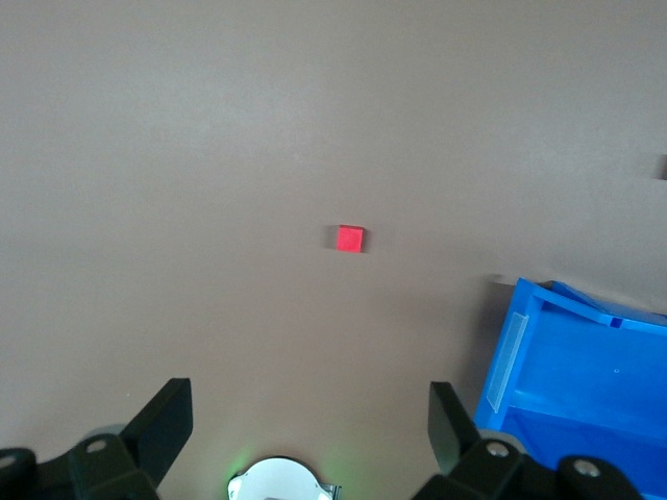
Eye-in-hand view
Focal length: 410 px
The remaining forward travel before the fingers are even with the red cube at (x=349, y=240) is 45 centimetres.
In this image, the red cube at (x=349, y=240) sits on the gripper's right.
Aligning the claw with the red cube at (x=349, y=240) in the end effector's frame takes 3 centimetres to the right and 4 centimetres up.
